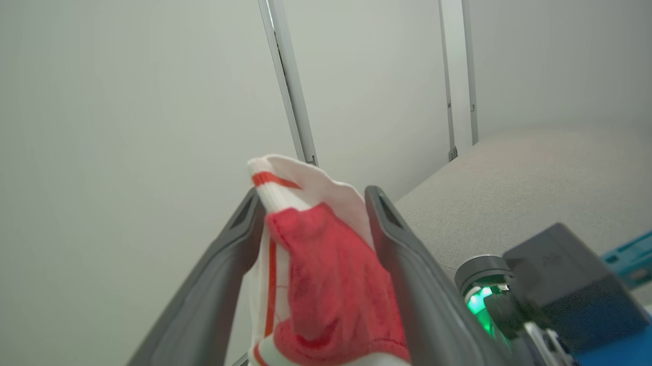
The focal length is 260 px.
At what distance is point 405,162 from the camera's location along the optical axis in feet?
3.943

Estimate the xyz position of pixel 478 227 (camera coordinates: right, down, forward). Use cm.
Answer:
(29.7, 8.6, 50.2)

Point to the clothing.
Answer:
[324,277]

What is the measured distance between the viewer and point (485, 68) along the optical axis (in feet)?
4.260

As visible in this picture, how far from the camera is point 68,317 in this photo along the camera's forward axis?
1.401 feet

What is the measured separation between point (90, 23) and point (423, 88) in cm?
125.1

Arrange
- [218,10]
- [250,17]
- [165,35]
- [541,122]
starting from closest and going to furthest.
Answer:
[165,35] < [218,10] < [250,17] < [541,122]

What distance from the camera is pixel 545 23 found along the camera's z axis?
1.052 meters

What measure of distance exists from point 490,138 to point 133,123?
1.215 meters

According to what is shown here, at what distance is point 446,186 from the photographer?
2.299 ft

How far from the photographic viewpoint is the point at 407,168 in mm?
1214

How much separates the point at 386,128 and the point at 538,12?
2.792ft

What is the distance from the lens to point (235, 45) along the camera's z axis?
596 mm

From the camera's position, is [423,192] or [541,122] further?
[541,122]

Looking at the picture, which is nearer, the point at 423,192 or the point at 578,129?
the point at 423,192

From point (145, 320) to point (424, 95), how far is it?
1360 mm

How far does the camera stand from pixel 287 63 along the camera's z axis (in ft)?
2.314

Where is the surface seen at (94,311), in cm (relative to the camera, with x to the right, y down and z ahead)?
(-42.9, 23.9, 45.4)
